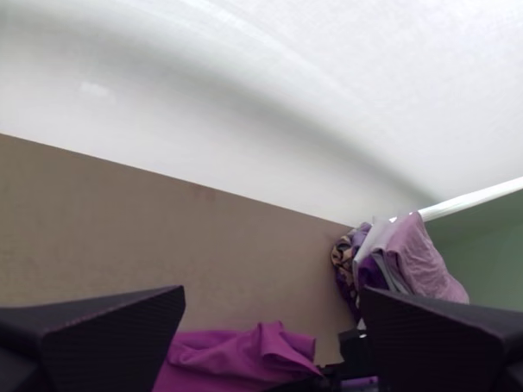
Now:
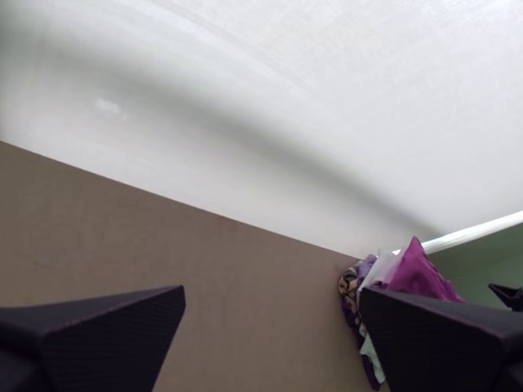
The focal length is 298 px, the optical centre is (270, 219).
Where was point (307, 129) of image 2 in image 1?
[292, 90]
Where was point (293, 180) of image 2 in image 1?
[280, 146]
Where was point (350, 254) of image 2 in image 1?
[343, 222]
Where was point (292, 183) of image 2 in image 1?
[278, 149]
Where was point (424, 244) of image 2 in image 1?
[420, 212]
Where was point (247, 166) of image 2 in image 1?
[229, 133]
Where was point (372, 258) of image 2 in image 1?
[366, 225]
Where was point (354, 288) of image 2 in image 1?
[348, 258]
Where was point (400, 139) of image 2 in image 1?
[393, 99]
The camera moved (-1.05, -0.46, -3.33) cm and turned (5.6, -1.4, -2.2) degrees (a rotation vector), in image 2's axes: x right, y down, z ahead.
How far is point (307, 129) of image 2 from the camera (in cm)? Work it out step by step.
Same point in image 1: (292, 90)
Lens distortion: too large to triangulate
Depth ≈ 44.8 cm
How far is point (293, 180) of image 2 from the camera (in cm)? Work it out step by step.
Same point in image 1: (280, 146)
Lens distortion: small
Corrected for the turn = (280, 146) rotated by (-5.6, 1.4, 2.2) degrees = (289, 177)
Shift in x = 289 - 293 = -4 px, too small to triangulate
Depth ≈ 57.2 cm
